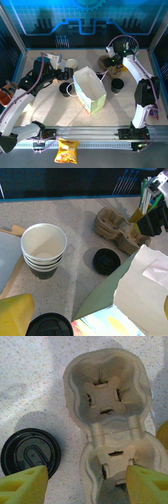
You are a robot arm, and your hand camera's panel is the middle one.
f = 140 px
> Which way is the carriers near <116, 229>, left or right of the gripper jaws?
Right.
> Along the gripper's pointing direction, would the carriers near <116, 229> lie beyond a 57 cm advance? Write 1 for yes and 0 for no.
0
